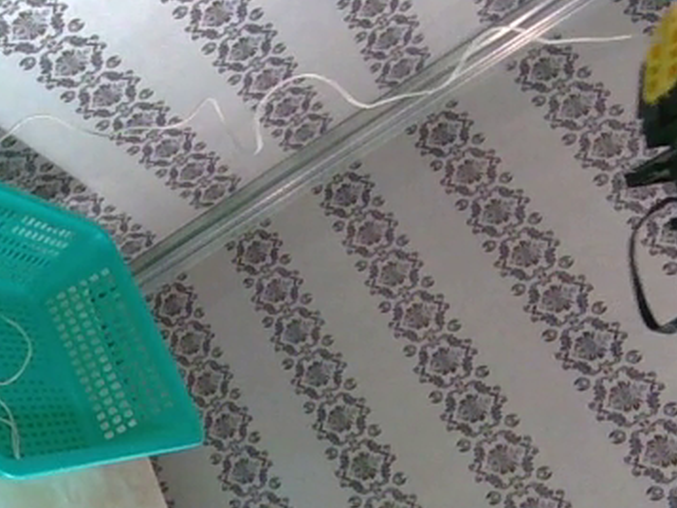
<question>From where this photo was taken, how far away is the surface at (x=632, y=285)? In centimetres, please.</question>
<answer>81.2cm</answer>
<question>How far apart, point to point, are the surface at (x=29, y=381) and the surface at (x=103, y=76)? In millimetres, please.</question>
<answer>299mm</answer>
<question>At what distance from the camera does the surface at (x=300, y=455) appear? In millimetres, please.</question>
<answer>855mm</answer>
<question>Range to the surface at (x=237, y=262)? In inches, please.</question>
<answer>37.7in</answer>
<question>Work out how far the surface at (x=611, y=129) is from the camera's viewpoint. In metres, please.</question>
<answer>0.869m</answer>
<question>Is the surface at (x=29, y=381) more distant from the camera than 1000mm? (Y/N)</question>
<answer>N</answer>
